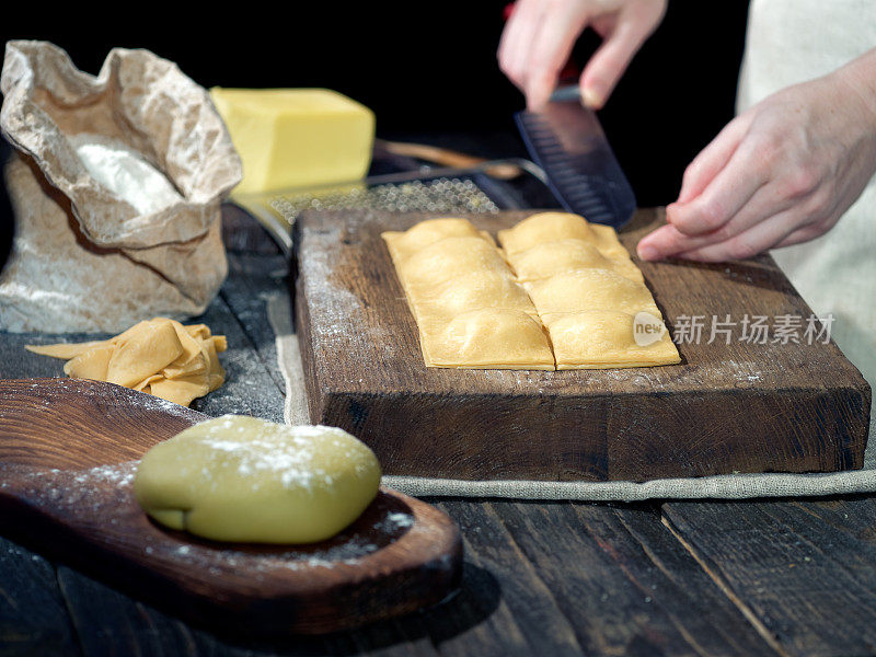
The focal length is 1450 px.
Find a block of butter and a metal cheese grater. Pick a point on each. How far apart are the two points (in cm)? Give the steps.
Block of butter: at (296, 137), depth: about 105.0 cm
Metal cheese grater: at (390, 196), depth: about 100.2 cm
Difference across the image: about 8.4 cm
Depth difference = 105.0 - 100.2 = 4.8 cm
Straight-line distance = sqrt(difference across the image^2 + depth difference^2) = sqrt(8.4^2 + 4.8^2) = 9.7 cm
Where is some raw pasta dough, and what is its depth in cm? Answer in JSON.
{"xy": [527, 296], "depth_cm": 73.9}
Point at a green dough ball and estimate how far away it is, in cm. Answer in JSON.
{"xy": [258, 481], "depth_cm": 57.5}
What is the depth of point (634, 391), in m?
0.66
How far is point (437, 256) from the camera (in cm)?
76.5
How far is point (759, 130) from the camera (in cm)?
75.7
